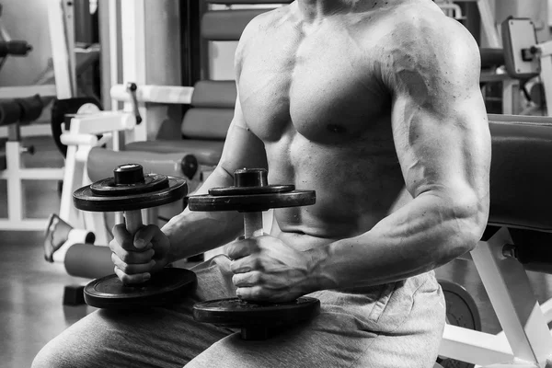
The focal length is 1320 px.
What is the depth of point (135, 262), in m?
2.132
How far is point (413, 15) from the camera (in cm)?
202.5
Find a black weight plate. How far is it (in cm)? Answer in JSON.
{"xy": [251, 201], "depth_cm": 184.5}
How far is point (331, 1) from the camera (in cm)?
213.2
